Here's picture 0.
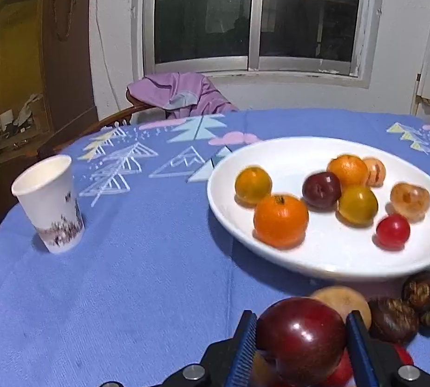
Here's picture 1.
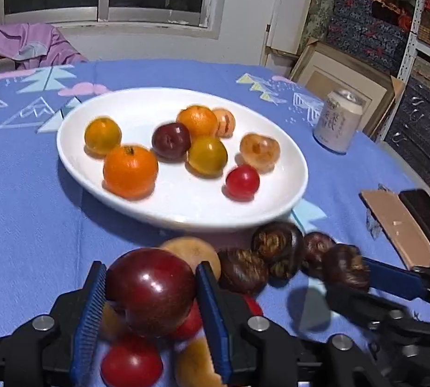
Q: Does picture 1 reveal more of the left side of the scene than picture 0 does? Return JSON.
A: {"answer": "no"}
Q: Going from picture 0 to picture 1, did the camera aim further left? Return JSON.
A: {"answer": "no"}
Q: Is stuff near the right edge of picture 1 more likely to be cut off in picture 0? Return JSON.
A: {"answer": "yes"}
